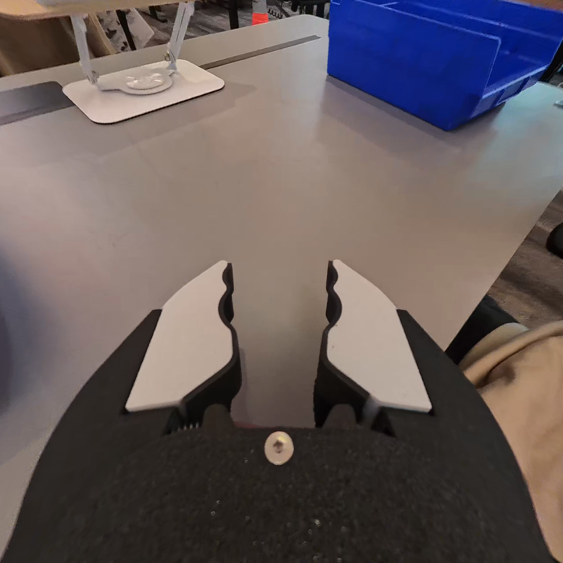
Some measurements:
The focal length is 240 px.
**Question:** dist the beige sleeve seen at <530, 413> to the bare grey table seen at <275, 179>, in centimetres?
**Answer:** 35.6

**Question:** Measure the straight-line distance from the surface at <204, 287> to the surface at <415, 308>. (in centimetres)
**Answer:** 17.7

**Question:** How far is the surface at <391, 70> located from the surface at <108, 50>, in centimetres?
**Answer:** 162.6

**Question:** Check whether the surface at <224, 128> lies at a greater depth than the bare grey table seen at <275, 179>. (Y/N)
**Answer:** Y

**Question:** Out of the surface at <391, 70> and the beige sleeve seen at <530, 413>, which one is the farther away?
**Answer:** surface at <391, 70>

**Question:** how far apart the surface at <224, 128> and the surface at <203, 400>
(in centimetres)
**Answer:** 38.6

